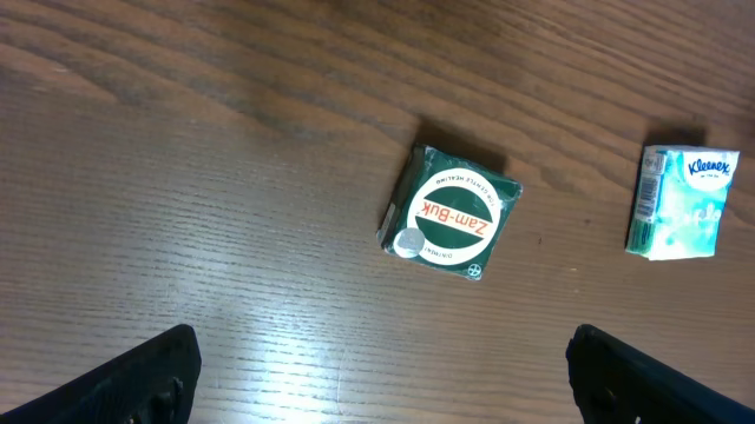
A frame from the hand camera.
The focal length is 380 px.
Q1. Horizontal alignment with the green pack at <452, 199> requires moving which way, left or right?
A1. right

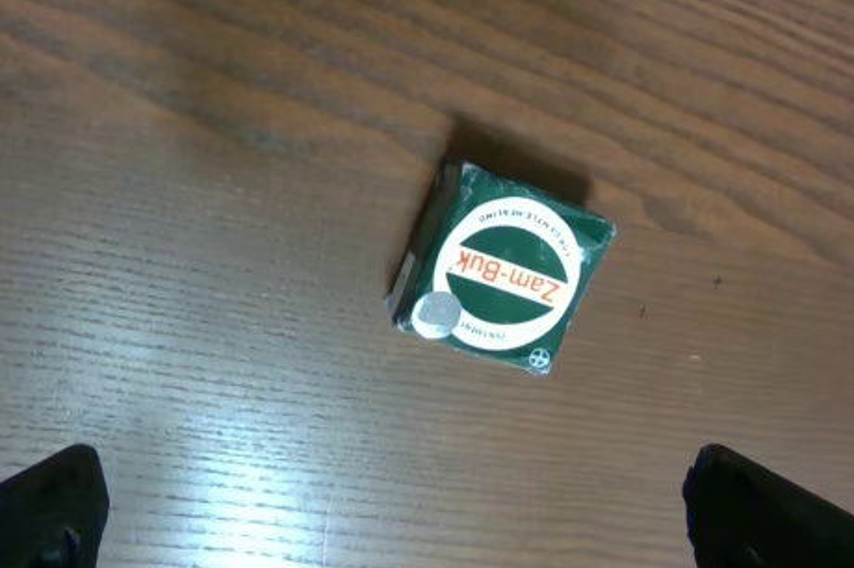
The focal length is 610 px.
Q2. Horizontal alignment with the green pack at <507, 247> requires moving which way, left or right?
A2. right

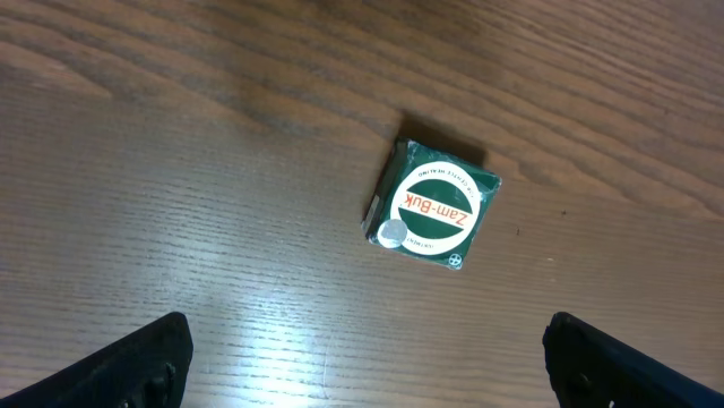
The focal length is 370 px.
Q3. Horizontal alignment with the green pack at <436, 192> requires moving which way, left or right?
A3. right

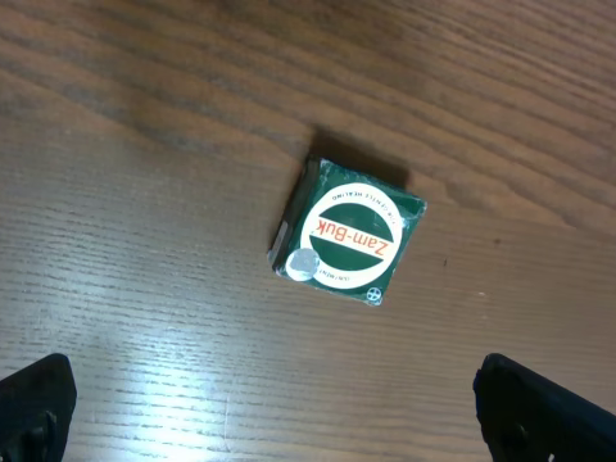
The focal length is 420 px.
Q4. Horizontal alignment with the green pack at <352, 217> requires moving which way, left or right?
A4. right

